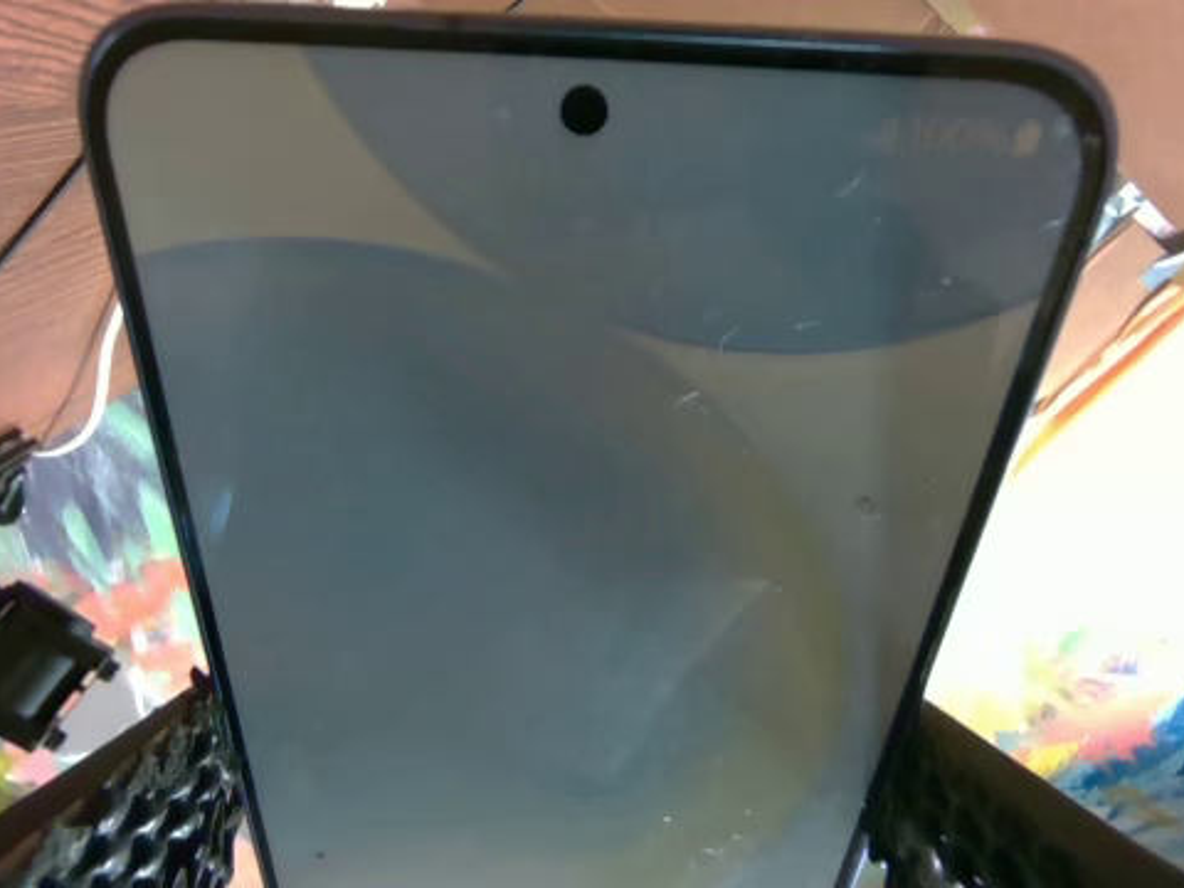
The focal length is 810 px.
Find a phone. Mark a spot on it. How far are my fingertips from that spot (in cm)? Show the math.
Where the fingertips would meet: at (559, 729), depth ≈ 9.5 cm
Phone: at (595, 292), depth ≈ 6.7 cm
Forward = object depth - fingertip depth = 6.7 - 9.5 = -2.8 cm
Right of the fingertips ≈ 0.3 cm
Down from the fingertips ≈ -4.7 cm
Distance = √(forward² + right² + down²) = √((-2.8)² + 0.3² + (-4.7)²) = 5.5 cm
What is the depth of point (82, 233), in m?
0.496
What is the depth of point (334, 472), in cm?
7.6
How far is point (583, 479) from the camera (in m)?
0.075
